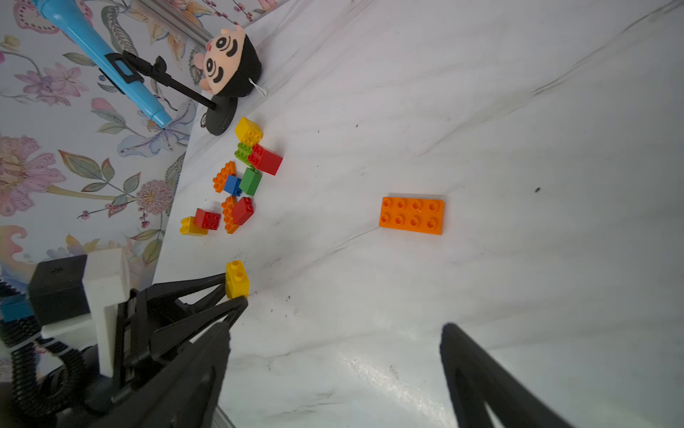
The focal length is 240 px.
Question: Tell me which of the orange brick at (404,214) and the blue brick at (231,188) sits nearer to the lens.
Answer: orange brick

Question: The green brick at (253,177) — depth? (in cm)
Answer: 41.6

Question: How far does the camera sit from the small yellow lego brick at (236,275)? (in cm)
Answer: 23.5

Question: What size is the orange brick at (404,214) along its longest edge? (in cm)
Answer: 6.3

